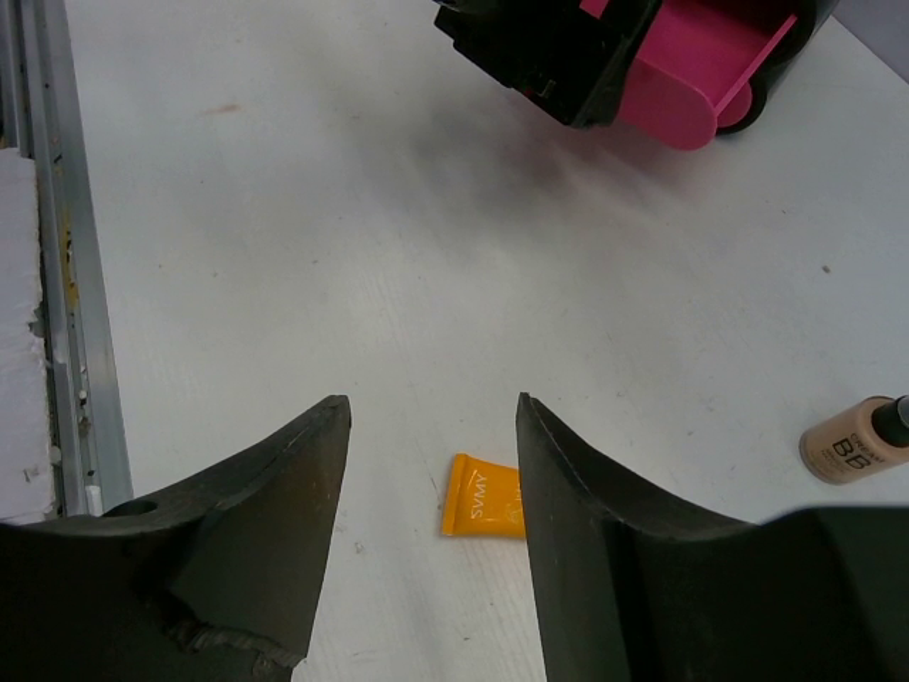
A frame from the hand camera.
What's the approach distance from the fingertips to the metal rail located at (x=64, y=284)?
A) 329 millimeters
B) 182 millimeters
B
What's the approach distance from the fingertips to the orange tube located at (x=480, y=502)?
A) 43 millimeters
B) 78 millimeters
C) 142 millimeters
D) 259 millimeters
A
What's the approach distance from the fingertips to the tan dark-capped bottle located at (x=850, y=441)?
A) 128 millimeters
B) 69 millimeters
B
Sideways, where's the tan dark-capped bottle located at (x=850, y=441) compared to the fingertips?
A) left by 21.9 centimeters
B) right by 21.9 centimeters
B
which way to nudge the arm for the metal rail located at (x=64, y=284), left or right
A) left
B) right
A
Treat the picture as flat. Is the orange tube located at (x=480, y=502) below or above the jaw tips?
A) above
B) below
B
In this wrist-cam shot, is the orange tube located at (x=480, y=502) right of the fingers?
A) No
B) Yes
B
